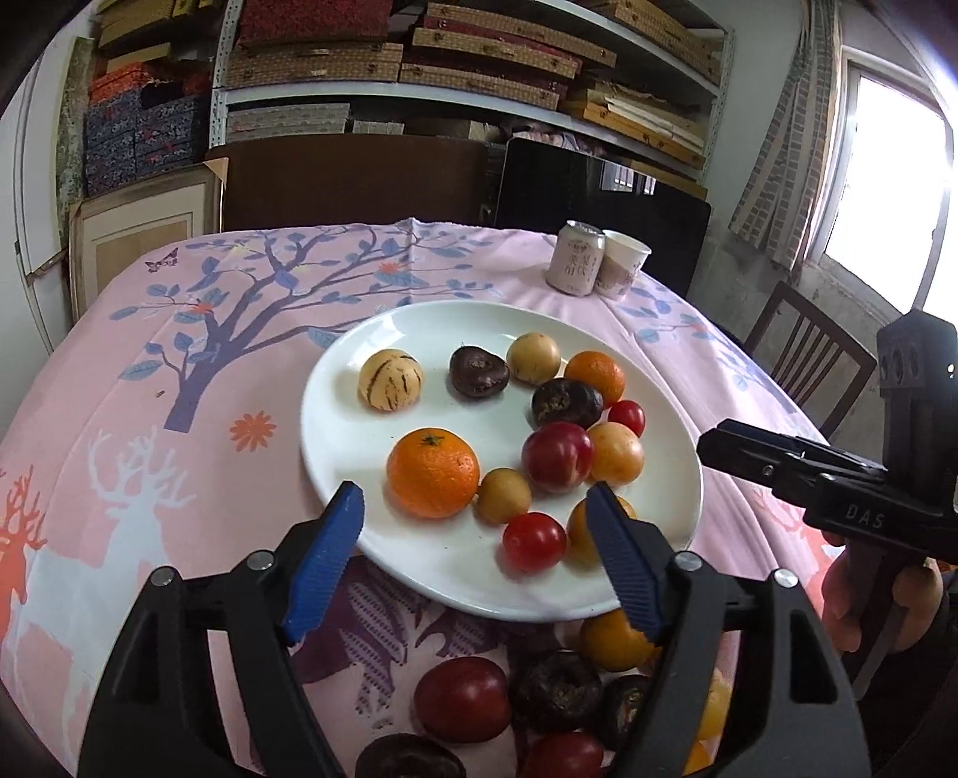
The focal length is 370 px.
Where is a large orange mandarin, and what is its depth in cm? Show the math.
Pixel: (431, 472)
Opposite edges: (386, 475), (481, 473)
Span in the image = √((481 - 386)² + (475 - 473)²) = 95 px
Physical span ≈ 4.6 cm
Distance from the camera = focal length · physical span / span in the image = 370 · 4.6 / 95 = 17.9 cm
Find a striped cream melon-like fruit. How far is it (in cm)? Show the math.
Pixel: (391, 380)
Opposite edges: (388, 412), (391, 348)
Span in the image = √((391 - 388)² + (412 - 348)²) = 64 px
Physical span ≈ 4.0 cm
Distance from the camera = focal length · physical span / span in the image = 370 · 4.0 / 64 = 23.1 cm
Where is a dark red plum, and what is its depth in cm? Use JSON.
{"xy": [462, 697], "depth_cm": 9.8}
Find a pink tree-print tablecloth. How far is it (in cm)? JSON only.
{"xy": [179, 371], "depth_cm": 22.7}
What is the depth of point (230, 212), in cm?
83.5
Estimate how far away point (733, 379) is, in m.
0.36
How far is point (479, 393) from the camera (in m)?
0.25
